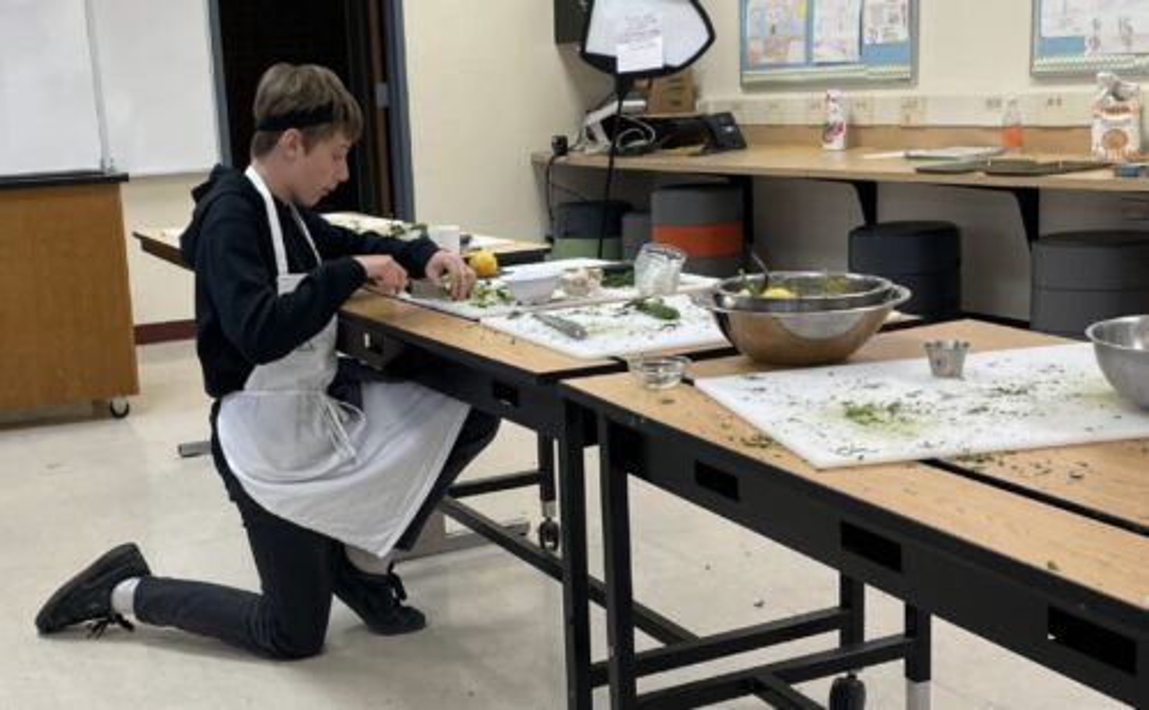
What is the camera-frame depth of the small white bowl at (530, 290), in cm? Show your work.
Edges: (503, 281), (559, 281)
Physical size across the line of sight ≈ 10.5 cm
Size in the image = 559 - 503 = 56 px
Focal length ≈ 1430 px
Distance = focal length × physical size / size in the image = 1430 × 10.5 / 56 = 268.1 cm
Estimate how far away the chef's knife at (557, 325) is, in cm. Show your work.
Edges: (532, 314), (587, 335)
Physical size across the line of sight ≈ 9.7 cm
Size in the image = √((587 - 532)² + (335 - 314)²) = 59 px
Distance = focal length × physical size / size in the image = 1430 × 9.7 / 59 = 235.1 cm
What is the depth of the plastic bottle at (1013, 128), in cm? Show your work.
Edges: (1012, 97), (1012, 152)
Physical size across the line of sight ≈ 18.8 cm
Size in the image = 152 - 97 = 55 px
Distance = focal length × physical size / size in the image = 1430 × 18.8 / 55 = 488.8 cm
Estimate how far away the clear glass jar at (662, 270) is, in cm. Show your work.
Edges: (658, 243), (658, 297)
Physical size across the line of sight ≈ 10.3 cm
Size in the image = 297 - 243 = 54 px
Distance = focal length × physical size / size in the image = 1430 × 10.3 / 54 = 272.8 cm
